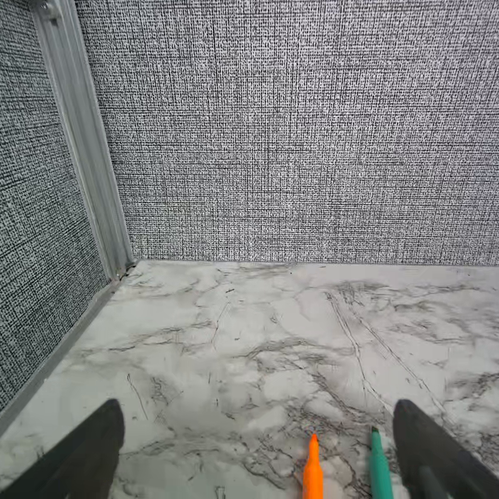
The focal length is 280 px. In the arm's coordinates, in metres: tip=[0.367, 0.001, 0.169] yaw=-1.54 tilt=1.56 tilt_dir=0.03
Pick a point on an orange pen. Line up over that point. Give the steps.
Orange pen: pixel (313, 466)
Spot straight below the gripper: below the image
Gap right in the image ≈ 0.047 m
Gap up in the image ≈ 0.063 m
Image right, in the arm's axes = (cos(yaw), sin(yaw)) = (cos(-1.54), sin(-1.54)) = (0.031, -1.000)
Image up, in the arm's axes = (-sin(yaw), cos(yaw)) = (1.000, 0.031)
Move = gap right × image right + gap up × image up = 0.047 × (0.031, -1.000) + 0.063 × (1.000, 0.031) = (0.064, -0.045) m
Goal = tip + move = (0.367, 0.001) + (0.064, -0.045) = (0.431, -0.044) m
Distance to move = √(0.064² + (-0.045)²) = 0.078 m
Lined up to begin with (within 0.02 m)? 0.078 ≥ 0.02, so no
